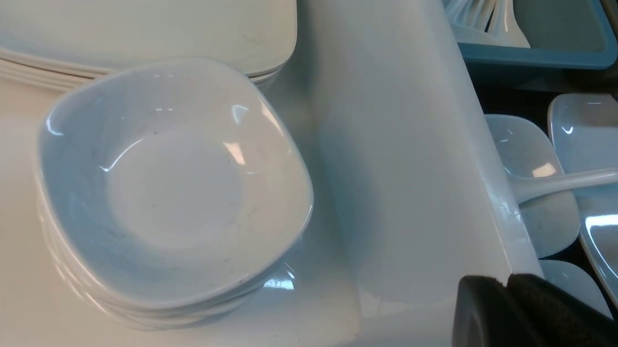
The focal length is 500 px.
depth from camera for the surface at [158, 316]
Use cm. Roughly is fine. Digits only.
23
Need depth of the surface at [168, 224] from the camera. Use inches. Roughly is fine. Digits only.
10
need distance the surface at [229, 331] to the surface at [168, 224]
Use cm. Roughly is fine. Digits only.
10
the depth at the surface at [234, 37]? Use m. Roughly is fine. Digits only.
0.36
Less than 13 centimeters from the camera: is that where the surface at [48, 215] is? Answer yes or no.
No
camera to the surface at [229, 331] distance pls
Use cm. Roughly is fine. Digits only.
32
